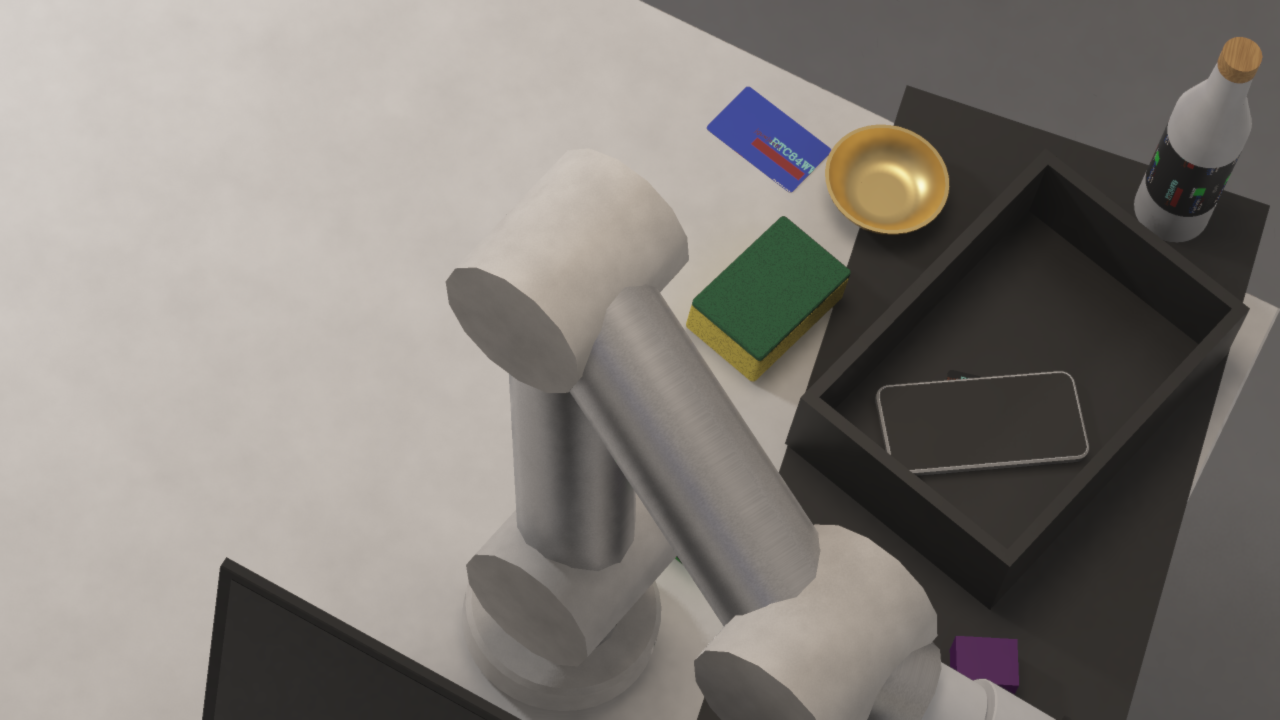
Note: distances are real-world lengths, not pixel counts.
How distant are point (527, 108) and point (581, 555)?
50.9cm

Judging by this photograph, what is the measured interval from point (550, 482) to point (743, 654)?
281 millimetres

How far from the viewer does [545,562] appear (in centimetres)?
328.9

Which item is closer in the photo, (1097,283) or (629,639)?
(629,639)

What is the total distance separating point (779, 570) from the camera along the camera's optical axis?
3002 millimetres

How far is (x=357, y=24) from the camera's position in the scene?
3.678 metres

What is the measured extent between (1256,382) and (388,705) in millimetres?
1779

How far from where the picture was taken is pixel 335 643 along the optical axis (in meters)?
2.987

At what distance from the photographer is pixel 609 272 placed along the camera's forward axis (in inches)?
118.84

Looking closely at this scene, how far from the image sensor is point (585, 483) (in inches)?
126.12

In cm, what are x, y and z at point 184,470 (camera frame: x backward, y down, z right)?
(-347.8, 8.1, -33.6)

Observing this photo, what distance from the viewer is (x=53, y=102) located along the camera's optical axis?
3.610 m

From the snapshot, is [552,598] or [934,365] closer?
[552,598]

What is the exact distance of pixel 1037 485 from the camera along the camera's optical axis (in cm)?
356.0

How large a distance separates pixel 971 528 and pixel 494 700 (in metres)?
0.371

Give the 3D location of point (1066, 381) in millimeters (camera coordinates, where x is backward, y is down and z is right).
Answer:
(-3595, 16, 325)
